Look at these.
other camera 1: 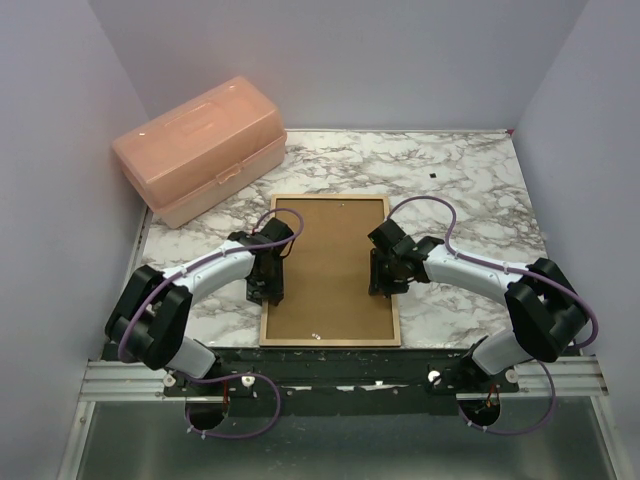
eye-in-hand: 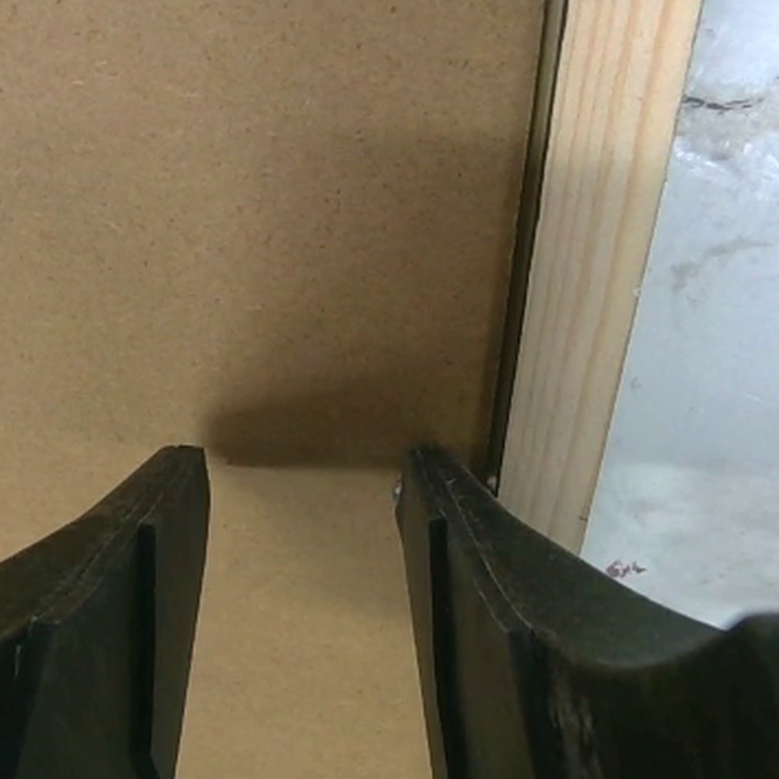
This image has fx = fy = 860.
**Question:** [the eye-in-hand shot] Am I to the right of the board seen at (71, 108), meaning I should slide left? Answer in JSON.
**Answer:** {"result": true}

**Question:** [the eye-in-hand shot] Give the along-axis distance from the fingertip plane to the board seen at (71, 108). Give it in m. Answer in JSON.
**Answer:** {"result_m": 0.033}

